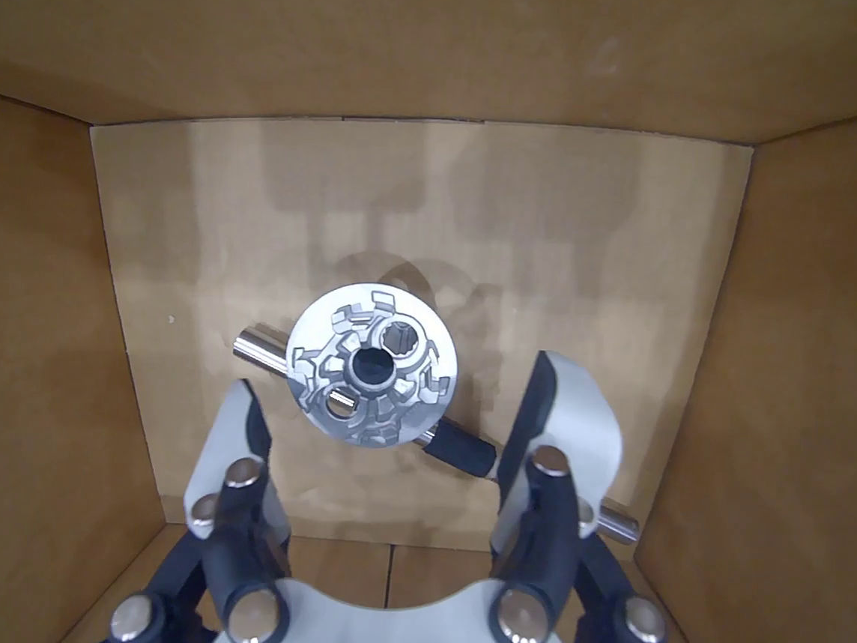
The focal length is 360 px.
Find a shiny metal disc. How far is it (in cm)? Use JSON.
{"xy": [351, 389], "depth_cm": 12.3}
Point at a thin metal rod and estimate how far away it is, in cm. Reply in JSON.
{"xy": [258, 348], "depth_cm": 16.3}
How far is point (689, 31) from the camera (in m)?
0.07
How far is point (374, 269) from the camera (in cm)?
16.2
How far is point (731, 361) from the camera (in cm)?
15.2
